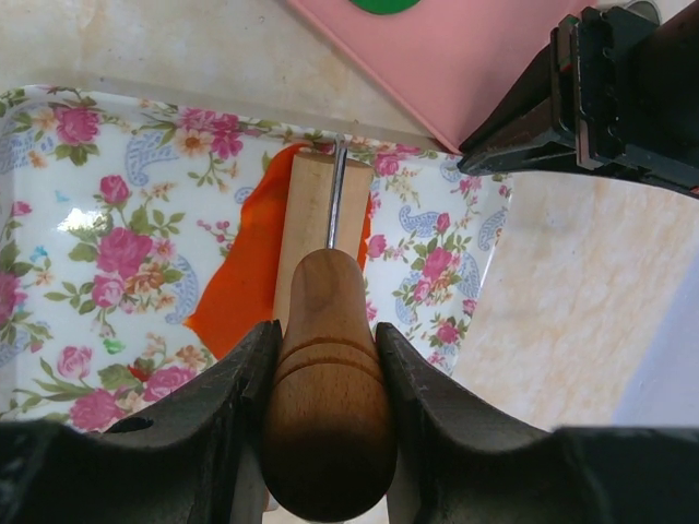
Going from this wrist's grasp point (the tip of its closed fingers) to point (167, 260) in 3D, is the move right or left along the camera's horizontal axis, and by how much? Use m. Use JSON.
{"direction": "left", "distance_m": 0.085}

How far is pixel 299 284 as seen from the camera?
153mm

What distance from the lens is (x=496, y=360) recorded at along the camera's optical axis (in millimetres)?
433

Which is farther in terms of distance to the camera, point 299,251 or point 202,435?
point 299,251

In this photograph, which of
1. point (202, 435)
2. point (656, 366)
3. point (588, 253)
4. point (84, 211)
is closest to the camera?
point (202, 435)

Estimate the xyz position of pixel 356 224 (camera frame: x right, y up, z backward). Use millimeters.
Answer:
(4, 20, -250)

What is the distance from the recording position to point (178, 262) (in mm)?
240

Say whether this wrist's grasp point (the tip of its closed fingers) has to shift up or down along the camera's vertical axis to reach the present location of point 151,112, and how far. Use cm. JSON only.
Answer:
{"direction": "up", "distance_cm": 8.6}

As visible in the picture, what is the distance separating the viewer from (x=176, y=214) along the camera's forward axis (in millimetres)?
230

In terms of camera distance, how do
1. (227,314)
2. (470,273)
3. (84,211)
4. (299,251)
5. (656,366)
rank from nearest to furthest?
(84,211) → (299,251) → (227,314) → (470,273) → (656,366)

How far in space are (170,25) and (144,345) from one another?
6.18 inches

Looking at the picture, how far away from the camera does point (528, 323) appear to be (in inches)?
17.17

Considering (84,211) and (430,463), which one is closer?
(430,463)

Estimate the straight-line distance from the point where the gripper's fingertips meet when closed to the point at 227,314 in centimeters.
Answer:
13.3

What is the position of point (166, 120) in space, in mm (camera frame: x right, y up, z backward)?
(-83, 64, -211)

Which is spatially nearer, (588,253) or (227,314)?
(227,314)

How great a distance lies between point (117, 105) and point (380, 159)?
14.4 centimetres

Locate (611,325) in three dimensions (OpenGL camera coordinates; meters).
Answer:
(0.290, -0.071, -0.525)

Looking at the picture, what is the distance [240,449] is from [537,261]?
368 mm

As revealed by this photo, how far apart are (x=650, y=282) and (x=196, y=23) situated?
0.537 m

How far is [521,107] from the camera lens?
24.8 centimetres

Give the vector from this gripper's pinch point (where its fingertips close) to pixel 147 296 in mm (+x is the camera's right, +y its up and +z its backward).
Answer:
(-96, 4, -90)

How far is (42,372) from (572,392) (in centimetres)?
52.4

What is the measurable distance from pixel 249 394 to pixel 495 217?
0.941ft

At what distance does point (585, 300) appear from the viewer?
474mm

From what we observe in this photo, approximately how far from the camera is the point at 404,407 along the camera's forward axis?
92 millimetres

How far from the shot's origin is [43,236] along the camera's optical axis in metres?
0.203
